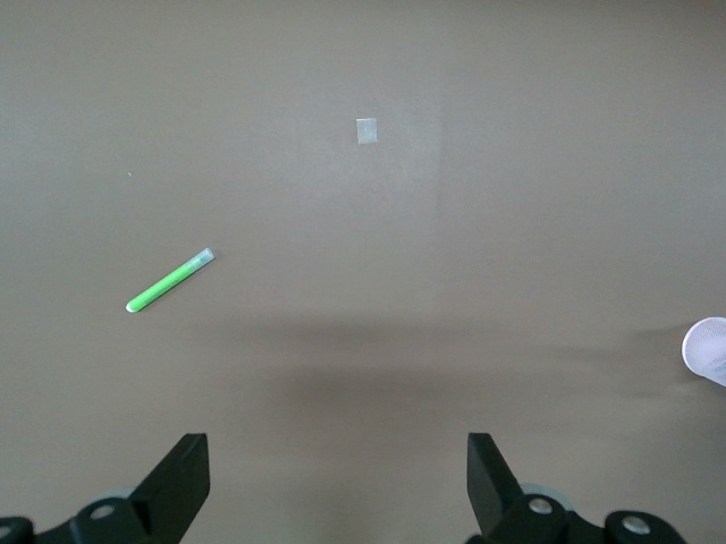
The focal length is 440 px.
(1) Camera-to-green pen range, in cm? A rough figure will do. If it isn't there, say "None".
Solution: 56
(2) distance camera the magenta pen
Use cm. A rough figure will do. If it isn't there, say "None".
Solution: None
